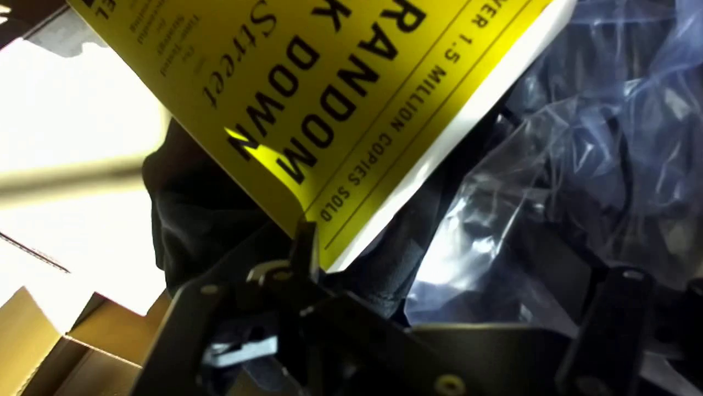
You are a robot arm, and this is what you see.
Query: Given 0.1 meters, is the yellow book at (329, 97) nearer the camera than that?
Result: no
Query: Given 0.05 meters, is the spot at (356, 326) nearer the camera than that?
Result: no
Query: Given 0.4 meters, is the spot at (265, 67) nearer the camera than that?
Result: yes
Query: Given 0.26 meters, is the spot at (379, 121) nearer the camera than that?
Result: yes
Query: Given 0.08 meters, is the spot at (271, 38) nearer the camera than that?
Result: no
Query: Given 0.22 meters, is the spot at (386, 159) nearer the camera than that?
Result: yes
